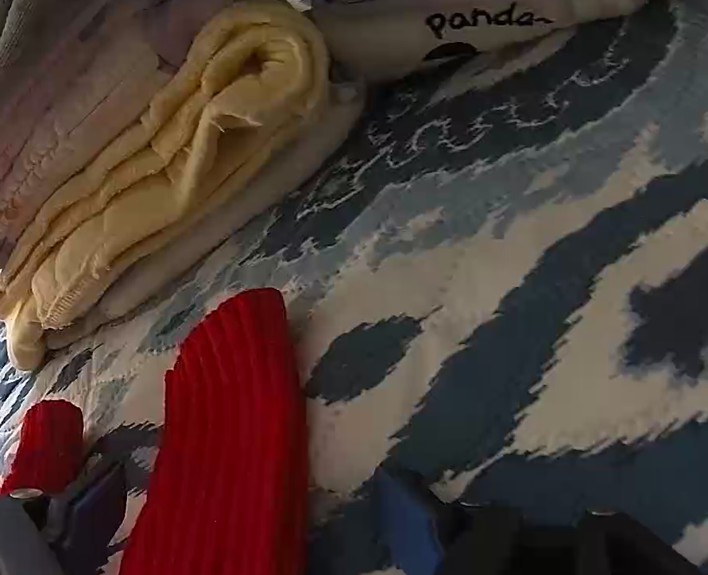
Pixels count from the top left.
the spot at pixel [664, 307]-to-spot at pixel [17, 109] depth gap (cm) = 10
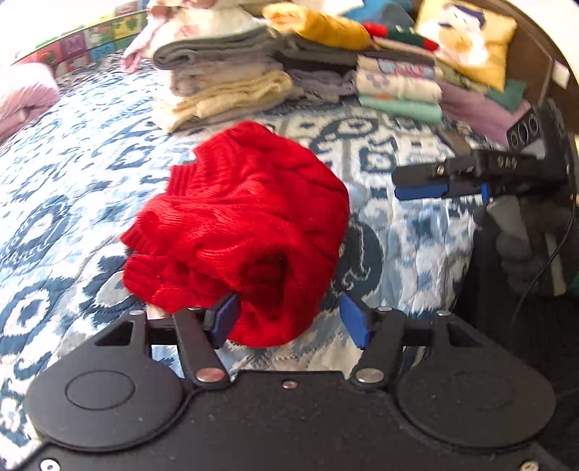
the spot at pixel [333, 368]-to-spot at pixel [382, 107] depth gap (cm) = 35
